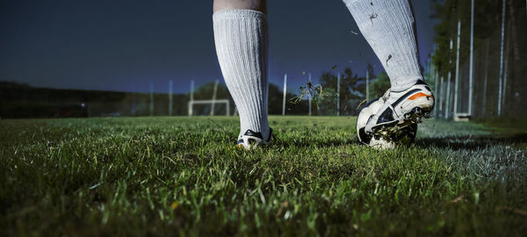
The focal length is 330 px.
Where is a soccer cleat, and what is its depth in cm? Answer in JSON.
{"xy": [401, 109], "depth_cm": 90.2}
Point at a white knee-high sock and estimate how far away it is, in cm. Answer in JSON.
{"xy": [244, 64], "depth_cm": 92.7}
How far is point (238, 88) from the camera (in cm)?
93.8
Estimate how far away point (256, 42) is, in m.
0.932
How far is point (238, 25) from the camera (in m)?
0.924
